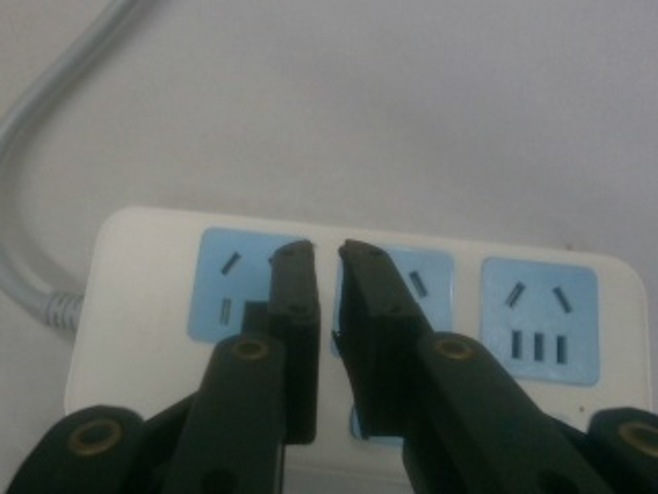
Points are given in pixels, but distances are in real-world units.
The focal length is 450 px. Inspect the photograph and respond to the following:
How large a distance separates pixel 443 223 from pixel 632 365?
0.071 meters

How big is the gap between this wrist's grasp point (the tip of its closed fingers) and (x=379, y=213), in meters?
0.063

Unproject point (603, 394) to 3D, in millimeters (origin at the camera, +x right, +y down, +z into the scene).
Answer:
(76, 41, 131)

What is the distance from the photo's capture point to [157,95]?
0.562 ft

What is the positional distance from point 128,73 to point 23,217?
7.0 cm

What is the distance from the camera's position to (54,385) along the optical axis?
0.146 metres

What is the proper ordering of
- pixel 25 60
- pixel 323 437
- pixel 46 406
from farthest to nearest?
pixel 25 60 > pixel 46 406 > pixel 323 437

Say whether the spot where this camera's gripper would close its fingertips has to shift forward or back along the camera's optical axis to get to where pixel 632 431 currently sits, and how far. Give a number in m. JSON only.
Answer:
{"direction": "back", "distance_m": 0.054}

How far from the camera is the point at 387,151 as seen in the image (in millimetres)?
175

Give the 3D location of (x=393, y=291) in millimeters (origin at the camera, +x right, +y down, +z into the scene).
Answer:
(11, 8, 82)

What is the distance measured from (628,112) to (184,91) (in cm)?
17.5

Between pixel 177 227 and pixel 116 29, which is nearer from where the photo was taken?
pixel 177 227

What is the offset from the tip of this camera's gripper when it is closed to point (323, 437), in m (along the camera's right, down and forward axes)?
(0.000, 0.046, 0.010)

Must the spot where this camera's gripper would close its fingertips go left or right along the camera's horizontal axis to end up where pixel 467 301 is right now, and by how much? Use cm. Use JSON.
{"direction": "right", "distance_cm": 4.2}

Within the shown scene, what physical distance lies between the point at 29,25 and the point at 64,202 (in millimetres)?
80

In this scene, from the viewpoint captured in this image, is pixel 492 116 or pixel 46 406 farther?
pixel 492 116

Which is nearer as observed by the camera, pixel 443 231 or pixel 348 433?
pixel 348 433

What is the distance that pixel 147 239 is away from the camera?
0.131 meters

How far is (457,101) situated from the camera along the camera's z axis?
18.1 centimetres

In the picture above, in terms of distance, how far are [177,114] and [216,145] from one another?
21mm

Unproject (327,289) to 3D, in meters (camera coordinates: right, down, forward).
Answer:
(-0.001, 0.012, 0.130)

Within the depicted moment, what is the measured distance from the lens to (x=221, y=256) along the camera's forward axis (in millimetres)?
131

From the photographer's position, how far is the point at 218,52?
0.582ft

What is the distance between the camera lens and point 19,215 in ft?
0.516

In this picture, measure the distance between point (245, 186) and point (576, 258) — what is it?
11.1cm

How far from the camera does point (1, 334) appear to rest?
14.8 centimetres

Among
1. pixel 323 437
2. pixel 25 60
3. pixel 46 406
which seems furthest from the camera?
pixel 25 60
